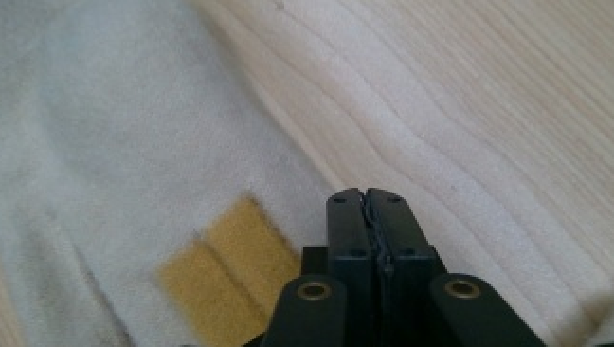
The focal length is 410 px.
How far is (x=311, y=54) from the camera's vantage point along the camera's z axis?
151mm

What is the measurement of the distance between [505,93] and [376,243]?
0.304ft

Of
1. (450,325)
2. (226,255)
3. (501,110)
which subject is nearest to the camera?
(450,325)

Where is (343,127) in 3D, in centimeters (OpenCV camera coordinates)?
(1.3, -1.5, 14.2)

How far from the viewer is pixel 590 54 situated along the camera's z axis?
145 millimetres

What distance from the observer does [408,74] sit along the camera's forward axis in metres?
0.146

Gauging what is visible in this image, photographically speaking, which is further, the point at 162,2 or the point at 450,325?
the point at 162,2

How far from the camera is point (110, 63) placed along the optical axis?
0.426ft

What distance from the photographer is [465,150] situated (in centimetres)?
13.7

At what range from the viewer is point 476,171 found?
13.5 cm

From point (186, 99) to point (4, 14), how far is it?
0.076 meters

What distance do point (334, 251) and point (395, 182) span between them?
2.57 inches

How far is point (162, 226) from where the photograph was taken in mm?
122

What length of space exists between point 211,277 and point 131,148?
46 millimetres

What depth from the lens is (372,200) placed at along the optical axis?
0.096 m

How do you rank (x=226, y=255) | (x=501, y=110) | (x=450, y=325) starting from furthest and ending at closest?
(x=501, y=110), (x=226, y=255), (x=450, y=325)

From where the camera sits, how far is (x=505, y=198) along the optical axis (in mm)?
132

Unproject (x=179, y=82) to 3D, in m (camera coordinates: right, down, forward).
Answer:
(-0.039, -0.027, 0.128)

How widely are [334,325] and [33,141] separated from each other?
12.4 centimetres

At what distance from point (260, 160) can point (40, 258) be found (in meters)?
0.073

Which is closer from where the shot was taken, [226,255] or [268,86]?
[226,255]

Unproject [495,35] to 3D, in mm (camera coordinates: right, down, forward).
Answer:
(69, -50, 149)

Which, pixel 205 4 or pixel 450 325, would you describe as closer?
pixel 450 325
